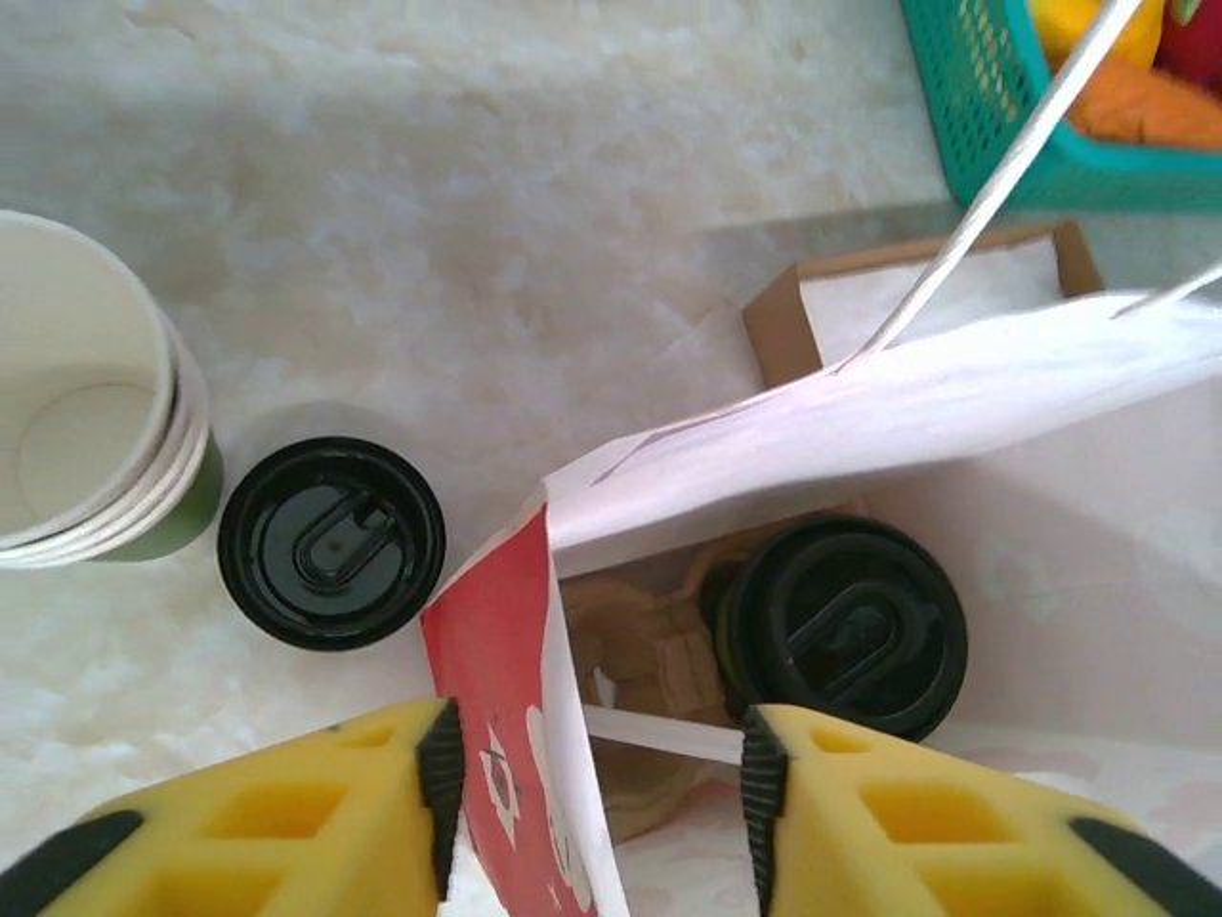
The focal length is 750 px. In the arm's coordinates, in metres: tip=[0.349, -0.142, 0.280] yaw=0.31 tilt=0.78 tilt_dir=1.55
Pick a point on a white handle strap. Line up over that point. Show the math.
White handle strap: pixel (936, 277)
Going straight down, the gripper lands at: (420, 688)
Gap right in the image ≈ 0.044 m
Gap up in the image ≈ 0.063 m
Image right, in the arm's axes = (cos(yaw), sin(yaw)) = (cos(0.31), sin(0.31)) = (0.952, 0.305)
Image up, in the arm's axes = (-sin(yaw), cos(yaw)) = (-0.305, 0.952)
Move = gap right · image right + gap up · image up = 0.044 · (0.952, 0.305) + 0.063 · (-0.305, 0.952) = (0.023, 0.073) m
Goal = tip + move = (0.349, -0.142) + (0.023, 0.073) = (0.372, -0.069) m
Length of the move = √(0.023² + 0.073²) = 0.077 m
Lined up before the move (within 0.02 m)? 0.077 ≥ 0.02, so no
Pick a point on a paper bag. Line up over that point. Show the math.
Paper bag: pixel (1062, 344)
Going straight down, the gripper lands at: (420, 688)
Gap right in the image ≈ 0.115 m
Gap up in the image ≈ 0.079 m
Image right, in the arm's axes = (cos(yaw), sin(yaw)) = (cos(0.31), sin(0.31)) = (0.952, 0.305)
Image up, in the arm's axes = (-sin(yaw), cos(yaw)) = (-0.305, 0.952)
Move = gap right · image right + gap up · image up = 0.115 · (0.952, 0.305) + 0.079 · (-0.305, 0.952) = (0.085, 0.110) m
Goal = tip + move = (0.349, -0.142) + (0.085, 0.110) = (0.434, -0.032) m
Length of the move = √(0.085² + 0.110²) = 0.139 m
Lined up before the move (within 0.02 m)? 0.139 ≥ 0.02, so no
